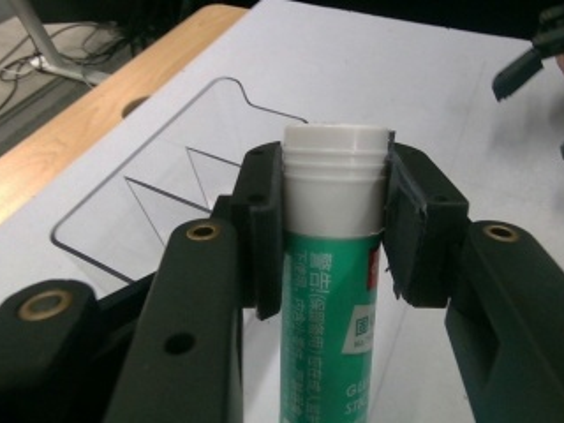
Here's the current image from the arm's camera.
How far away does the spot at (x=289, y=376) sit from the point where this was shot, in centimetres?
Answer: About 10.3 cm.
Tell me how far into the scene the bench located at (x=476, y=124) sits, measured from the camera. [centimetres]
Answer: That's 33.5 cm.
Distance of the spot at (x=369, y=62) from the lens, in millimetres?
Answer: Maybe 411 mm.
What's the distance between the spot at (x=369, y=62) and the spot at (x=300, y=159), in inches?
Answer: Roughly 14.2 in in a straight line.
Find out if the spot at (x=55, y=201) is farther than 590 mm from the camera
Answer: no
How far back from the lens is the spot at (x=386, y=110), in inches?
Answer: Close to 14.0 in.
